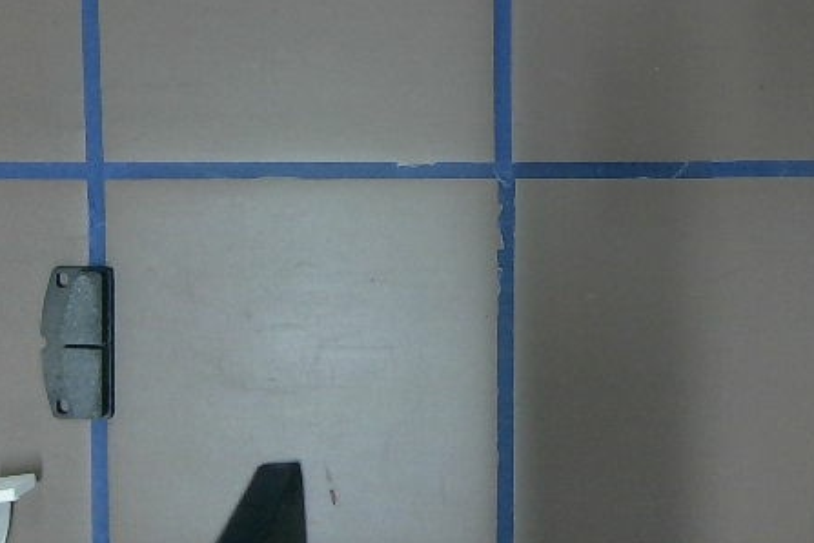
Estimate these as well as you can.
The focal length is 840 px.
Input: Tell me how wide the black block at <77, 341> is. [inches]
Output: It measures about 1.7 in.
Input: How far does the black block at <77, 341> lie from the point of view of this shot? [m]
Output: Somewhere near 0.489 m.
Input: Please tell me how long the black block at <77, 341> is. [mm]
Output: Looks like 90 mm.
